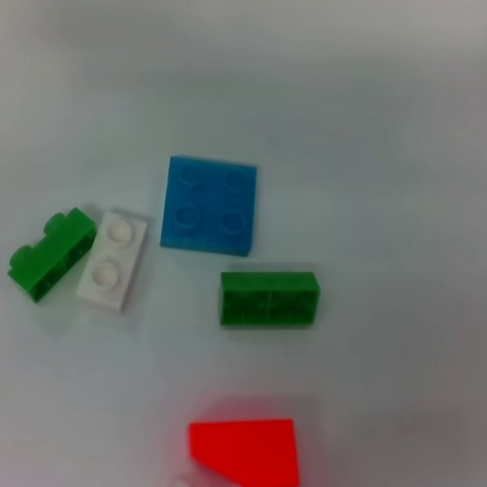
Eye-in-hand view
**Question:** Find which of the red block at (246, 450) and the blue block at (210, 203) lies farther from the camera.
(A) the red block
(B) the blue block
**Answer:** B

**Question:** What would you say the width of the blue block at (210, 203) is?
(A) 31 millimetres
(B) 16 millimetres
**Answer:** A

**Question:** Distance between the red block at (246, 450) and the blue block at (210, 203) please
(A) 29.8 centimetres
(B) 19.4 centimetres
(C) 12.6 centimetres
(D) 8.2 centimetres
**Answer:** D

